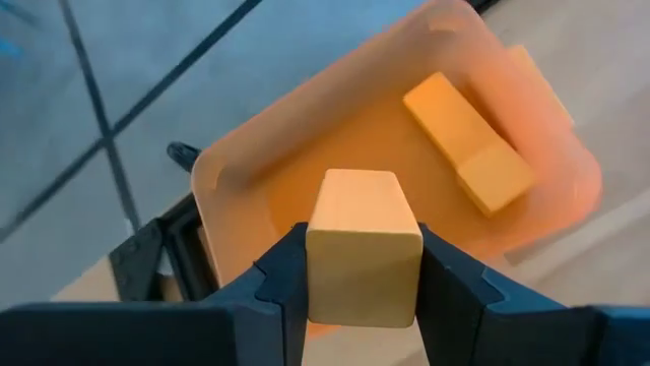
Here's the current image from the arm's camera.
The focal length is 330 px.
How far away does the orange bin at (244, 174) sit from the point where this was shot? Roughly is fine. Tell me briefly.
=> Estimated at 10 in.
When you look at this photo, can you tell me which of the two, the orange block at (363, 247) or the spot at (35, 291), is positioned farther away from the camera that took it? Tell me briefly.
=> Looks like the spot at (35, 291).
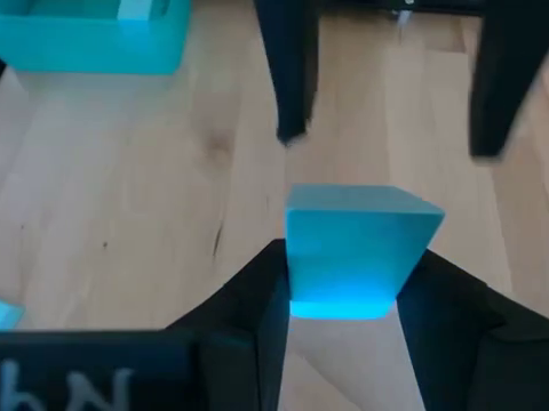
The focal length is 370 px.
How far away does the spot at (444, 220) sit from the point where this was shot? Roughly is fine. Tell me briefly.
=> Estimated at 12 in.
When you look at this photo, can you tell me which of the two, the spot at (104, 303) or the mint green block at (358, 257), is positioned farther away from the camera that took it? Tell me briefly.
=> Looks like the spot at (104, 303).
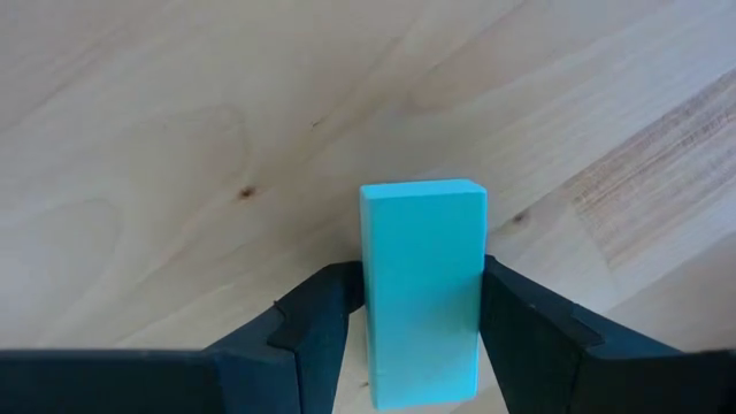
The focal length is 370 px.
How far away does the spot at (190, 76) sit from the point where this was shot? Roughly is fine. Tell me briefly.
=> Estimated at 4 in.
When you look at this photo, can you tell me which of the two, the spot at (171, 329) or the spot at (339, 48), is positioned farther away from the camera that took it? Tell me briefly.
=> Looks like the spot at (171, 329).
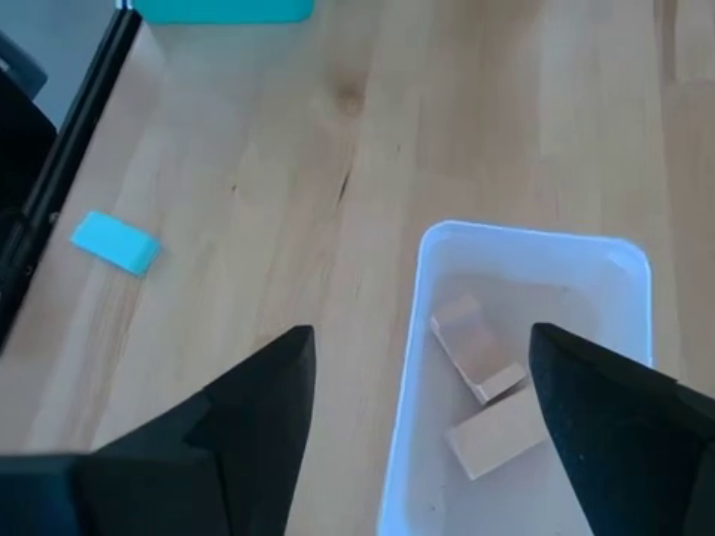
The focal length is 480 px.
How far away does the spot at (635, 218) sit from the point where this was shot? Roughly is fine. Tell me briefly.
=> Estimated at 13 in.
When you look at this photo, can you tell me which of the two, the spot at (256, 420) or the spot at (178, 384), is positioned farther away from the camera that took it? Tell me briefly.
=> Looks like the spot at (178, 384).
